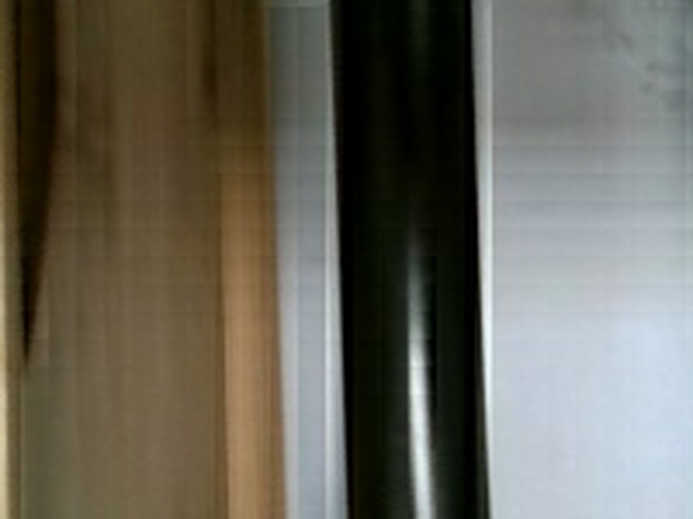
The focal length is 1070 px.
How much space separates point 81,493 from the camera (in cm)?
15.1

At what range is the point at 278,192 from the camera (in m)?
0.245

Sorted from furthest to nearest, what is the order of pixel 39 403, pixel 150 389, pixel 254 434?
pixel 254 434 → pixel 150 389 → pixel 39 403

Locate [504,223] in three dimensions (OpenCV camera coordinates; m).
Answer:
(0.035, -0.008, 0.239)

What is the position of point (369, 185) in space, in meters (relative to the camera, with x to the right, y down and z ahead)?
(0.003, -0.011, 0.153)

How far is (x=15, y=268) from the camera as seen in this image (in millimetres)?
122

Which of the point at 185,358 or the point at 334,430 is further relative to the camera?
the point at 334,430

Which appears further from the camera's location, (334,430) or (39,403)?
(334,430)

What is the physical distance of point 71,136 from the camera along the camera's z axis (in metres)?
0.154

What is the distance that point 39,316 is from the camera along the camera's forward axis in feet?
0.458

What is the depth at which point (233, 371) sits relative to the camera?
0.227 m

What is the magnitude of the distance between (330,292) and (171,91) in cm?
6.5

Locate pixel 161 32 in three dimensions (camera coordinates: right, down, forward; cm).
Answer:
(-3.3, -4.0, 19.2)

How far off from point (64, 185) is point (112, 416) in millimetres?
37

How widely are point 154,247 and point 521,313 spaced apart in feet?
0.295

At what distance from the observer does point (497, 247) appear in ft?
0.784

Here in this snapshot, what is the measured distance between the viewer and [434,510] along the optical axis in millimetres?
150

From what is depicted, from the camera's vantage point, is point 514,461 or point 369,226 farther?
point 514,461

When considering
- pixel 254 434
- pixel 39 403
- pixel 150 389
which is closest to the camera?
pixel 39 403

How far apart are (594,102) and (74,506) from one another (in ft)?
0.476

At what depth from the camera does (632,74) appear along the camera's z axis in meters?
0.235

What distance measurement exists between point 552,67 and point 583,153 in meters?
0.021
